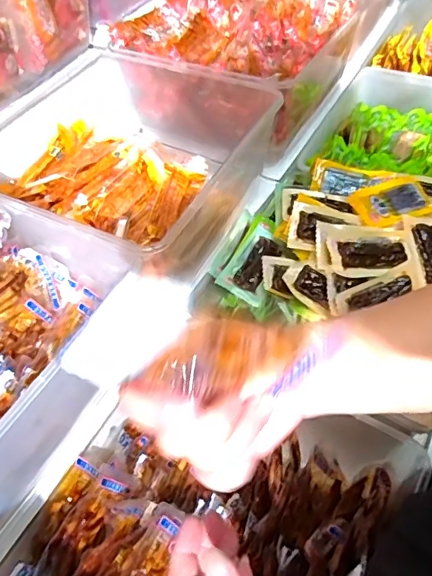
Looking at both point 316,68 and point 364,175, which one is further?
point 316,68

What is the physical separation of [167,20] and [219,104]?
0.17 m

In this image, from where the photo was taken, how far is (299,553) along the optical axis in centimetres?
45.8

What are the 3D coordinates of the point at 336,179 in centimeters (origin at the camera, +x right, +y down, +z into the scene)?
(16.0, -14.5, 64.7)

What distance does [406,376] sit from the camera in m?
0.29

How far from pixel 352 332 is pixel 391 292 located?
270 millimetres

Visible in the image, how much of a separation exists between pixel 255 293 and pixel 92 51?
44.4cm

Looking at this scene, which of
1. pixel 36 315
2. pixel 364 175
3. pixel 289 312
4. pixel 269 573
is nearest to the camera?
pixel 269 573

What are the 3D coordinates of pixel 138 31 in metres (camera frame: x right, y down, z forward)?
(-0.112, -0.375, 0.700)

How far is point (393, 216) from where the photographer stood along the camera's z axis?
60.9 cm

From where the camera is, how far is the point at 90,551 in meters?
0.42

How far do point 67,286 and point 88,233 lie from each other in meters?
0.09

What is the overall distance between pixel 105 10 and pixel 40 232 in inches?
15.87

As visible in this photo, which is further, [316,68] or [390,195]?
[316,68]

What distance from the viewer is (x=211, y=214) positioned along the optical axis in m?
0.63

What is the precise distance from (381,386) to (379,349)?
0.080ft

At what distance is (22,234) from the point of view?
20.82 inches

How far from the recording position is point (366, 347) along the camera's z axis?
285mm

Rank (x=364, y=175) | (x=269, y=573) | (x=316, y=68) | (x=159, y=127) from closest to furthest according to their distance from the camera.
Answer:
(x=269, y=573) → (x=364, y=175) → (x=159, y=127) → (x=316, y=68)

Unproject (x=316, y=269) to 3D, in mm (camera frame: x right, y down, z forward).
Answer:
(117, -22, 569)

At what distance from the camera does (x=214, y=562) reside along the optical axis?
25.5 centimetres

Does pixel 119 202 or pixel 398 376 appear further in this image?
pixel 119 202

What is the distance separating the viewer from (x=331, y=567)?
0.45 metres
